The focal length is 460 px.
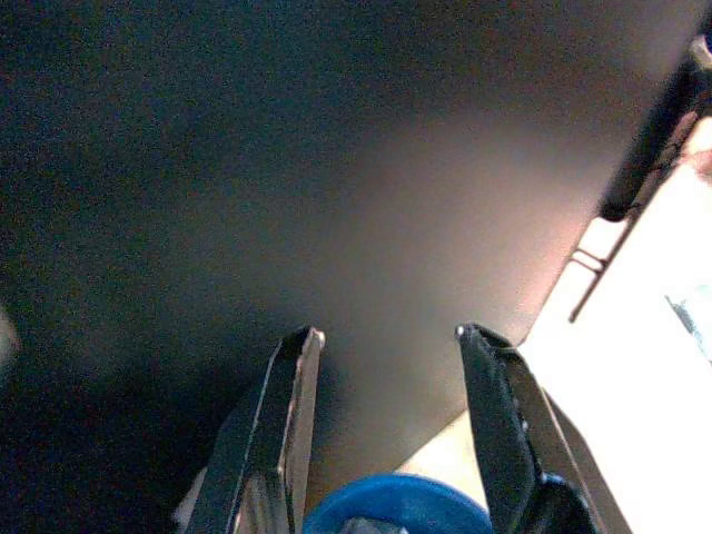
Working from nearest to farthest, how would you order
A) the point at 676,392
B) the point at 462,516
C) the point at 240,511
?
the point at 240,511, the point at 462,516, the point at 676,392

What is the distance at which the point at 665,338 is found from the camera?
104.3 centimetres

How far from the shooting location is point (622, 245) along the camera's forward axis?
3.015ft

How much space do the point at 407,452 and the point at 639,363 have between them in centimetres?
57.9

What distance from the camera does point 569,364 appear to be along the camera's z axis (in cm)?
96.7

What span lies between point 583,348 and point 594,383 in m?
0.08

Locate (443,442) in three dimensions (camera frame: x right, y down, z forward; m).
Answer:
(0.151, 0.321, 0.829)

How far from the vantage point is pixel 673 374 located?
0.97m

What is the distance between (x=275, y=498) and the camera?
0.07 m

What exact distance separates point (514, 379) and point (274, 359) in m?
0.05

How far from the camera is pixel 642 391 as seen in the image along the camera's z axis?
94.0 centimetres

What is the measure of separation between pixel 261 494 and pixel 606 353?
109.5 cm

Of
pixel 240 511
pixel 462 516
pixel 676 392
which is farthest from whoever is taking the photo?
pixel 676 392

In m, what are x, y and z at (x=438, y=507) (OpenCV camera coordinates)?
(0.098, 0.301, 0.566)

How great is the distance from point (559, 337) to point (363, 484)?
2.127 feet

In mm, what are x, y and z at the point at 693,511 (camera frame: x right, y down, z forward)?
(574, 423, 790)

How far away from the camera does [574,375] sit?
951 millimetres

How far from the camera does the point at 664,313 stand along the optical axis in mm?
1104

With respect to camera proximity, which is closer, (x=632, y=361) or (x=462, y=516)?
(x=462, y=516)

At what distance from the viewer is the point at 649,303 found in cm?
112.2

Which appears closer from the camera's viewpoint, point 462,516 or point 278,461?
point 278,461

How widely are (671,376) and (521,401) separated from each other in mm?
1115

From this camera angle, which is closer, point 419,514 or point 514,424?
point 514,424
